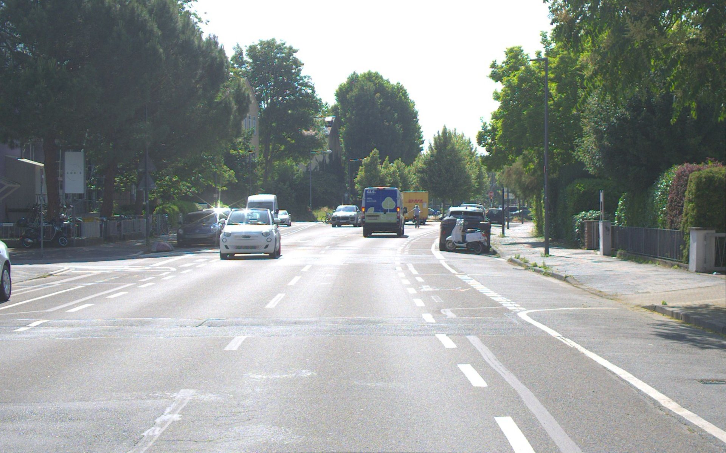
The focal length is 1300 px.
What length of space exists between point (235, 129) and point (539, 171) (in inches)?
543

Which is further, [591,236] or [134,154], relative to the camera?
[134,154]

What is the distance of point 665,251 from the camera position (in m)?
33.0

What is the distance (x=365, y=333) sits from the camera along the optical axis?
15.2 m

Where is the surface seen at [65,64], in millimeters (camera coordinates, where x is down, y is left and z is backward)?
(-5594, 10566, -46321)

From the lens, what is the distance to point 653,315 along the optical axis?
19193 millimetres

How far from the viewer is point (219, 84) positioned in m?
57.0

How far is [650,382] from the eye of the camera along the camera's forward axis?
11131mm

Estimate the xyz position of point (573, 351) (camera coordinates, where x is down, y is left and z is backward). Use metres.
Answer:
(1.35, -2.23, -13.58)

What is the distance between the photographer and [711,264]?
1102 inches

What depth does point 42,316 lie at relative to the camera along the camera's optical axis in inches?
696

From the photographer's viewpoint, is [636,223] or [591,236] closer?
[636,223]

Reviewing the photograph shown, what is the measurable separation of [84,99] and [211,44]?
24.9 feet

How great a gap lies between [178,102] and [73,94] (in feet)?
26.7

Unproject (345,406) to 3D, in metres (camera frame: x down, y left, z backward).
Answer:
(1.36, 0.11, -9.60)

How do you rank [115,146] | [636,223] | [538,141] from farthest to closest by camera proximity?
[538,141]
[115,146]
[636,223]

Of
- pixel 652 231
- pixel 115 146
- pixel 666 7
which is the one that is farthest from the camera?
pixel 115 146

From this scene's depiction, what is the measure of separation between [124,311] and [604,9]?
26.4 ft

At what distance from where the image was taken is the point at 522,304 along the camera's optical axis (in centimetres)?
2025

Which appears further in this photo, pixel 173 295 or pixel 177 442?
pixel 173 295

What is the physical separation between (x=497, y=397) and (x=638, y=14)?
33.2 ft

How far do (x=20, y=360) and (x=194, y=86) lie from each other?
4152cm

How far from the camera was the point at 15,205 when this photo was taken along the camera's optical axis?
2396 inches
